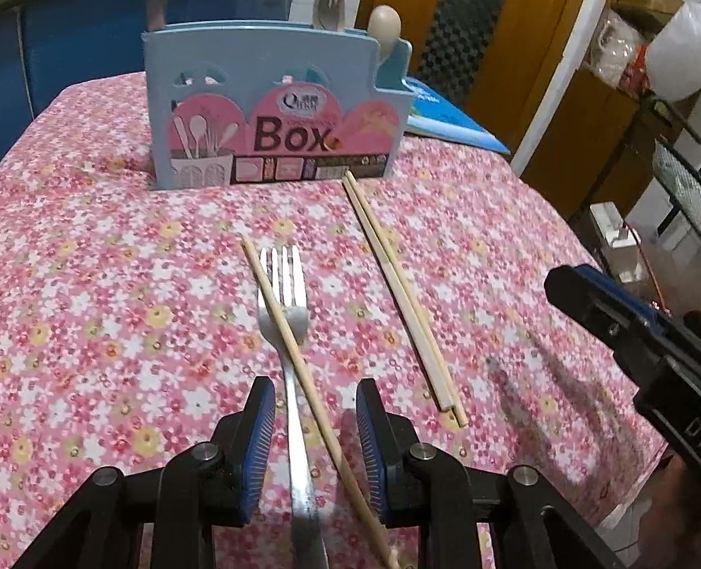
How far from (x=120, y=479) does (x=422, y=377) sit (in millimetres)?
135

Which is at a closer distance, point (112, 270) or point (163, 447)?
point (163, 447)

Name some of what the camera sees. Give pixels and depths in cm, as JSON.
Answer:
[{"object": "single chopstick", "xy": [322, 420], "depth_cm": 13.2}, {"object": "steel fork", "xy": [288, 309], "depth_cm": 16.4}]

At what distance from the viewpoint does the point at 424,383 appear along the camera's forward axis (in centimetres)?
15.7

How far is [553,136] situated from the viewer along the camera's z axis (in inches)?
44.51

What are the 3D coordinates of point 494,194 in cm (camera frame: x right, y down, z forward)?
(13.8, -8.6, 29.7)

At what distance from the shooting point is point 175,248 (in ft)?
0.563

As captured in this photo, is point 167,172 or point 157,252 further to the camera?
point 167,172

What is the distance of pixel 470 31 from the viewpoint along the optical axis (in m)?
1.040

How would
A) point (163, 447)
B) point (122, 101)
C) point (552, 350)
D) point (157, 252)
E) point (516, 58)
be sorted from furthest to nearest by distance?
point (516, 58), point (122, 101), point (552, 350), point (157, 252), point (163, 447)

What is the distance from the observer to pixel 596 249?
1.462 feet

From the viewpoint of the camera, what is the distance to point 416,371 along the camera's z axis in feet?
0.527

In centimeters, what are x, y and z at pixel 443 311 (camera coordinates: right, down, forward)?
(5.3, 1.5, 18.9)

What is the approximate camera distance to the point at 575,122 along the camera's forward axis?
98.1 cm

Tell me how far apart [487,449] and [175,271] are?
182 millimetres

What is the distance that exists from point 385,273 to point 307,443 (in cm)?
10.4

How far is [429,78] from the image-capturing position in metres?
1.233

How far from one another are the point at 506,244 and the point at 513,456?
0.161 metres
